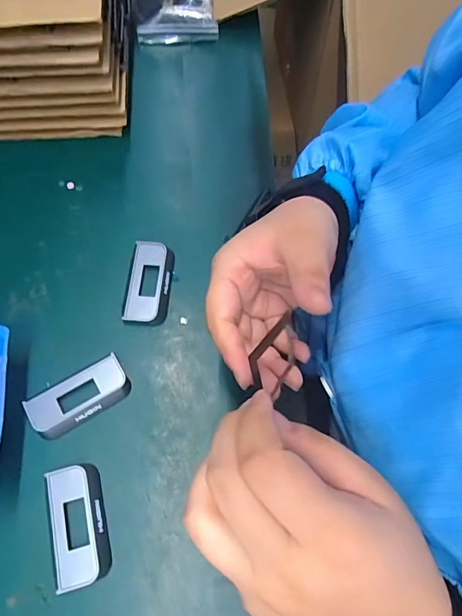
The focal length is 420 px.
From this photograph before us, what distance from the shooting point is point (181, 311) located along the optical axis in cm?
35.6

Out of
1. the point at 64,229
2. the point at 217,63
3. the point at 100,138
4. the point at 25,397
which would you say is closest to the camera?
the point at 25,397

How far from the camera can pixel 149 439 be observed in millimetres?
315

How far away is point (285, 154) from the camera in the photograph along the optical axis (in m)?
0.75

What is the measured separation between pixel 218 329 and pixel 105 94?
0.27 m

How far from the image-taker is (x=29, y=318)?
0.35 meters

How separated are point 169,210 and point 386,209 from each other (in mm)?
211

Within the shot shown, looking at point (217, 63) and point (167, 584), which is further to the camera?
point (217, 63)

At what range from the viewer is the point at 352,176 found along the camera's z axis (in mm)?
304

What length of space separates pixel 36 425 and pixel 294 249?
224mm

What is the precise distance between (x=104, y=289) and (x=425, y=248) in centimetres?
25.6

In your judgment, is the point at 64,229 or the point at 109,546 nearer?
the point at 109,546

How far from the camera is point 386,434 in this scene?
23.0 centimetres

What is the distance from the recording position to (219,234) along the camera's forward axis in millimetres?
388

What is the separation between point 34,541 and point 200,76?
478 mm

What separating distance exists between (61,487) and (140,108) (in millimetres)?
381

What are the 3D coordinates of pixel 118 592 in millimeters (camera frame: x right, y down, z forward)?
(-75, 191, 280)

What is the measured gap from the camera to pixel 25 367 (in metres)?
0.33

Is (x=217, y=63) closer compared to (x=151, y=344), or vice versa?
(x=151, y=344)

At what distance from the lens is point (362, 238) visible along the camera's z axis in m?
0.27

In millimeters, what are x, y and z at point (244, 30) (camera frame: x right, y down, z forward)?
(16, -318, 479)

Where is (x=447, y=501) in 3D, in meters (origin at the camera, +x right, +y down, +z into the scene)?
(0.101, 0.091, 0.196)

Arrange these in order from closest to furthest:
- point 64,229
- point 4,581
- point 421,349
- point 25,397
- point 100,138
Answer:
point 421,349 → point 4,581 → point 25,397 → point 64,229 → point 100,138
